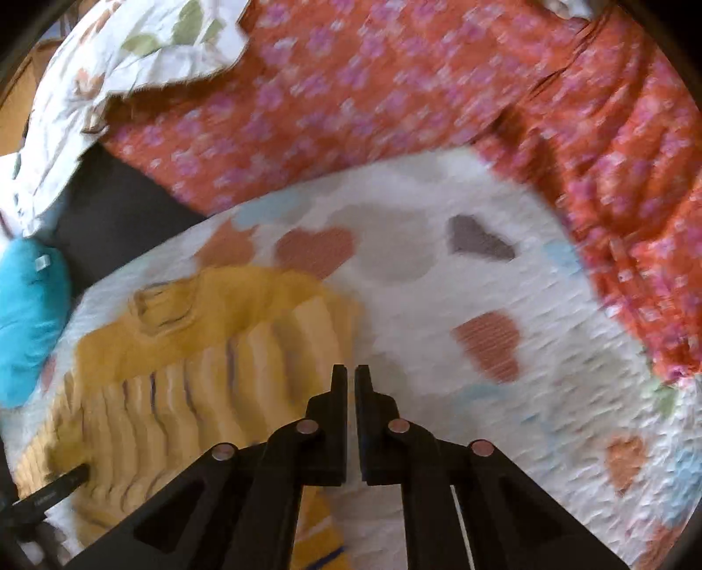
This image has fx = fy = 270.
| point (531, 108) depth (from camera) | 22.9 cm |
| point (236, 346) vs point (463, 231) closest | point (236, 346) |
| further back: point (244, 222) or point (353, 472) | point (244, 222) |
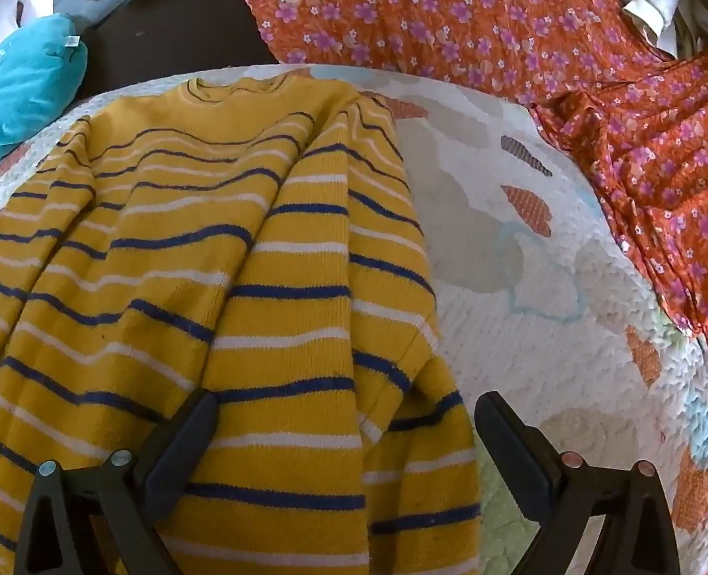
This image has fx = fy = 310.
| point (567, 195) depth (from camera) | 27.2 cm |
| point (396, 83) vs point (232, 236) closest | point (232, 236) |
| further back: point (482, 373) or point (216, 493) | point (482, 373) |
